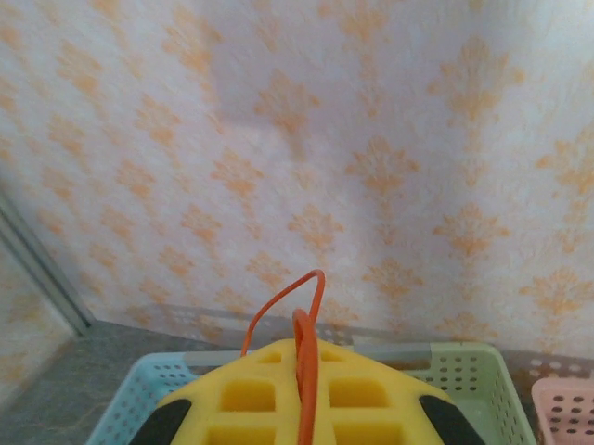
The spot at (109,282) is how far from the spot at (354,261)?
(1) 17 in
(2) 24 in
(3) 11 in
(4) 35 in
(1) 17 in
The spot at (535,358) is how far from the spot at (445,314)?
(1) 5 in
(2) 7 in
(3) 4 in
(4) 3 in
(3) 4 in
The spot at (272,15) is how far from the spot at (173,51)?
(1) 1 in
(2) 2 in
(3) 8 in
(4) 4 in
(4) 4 in
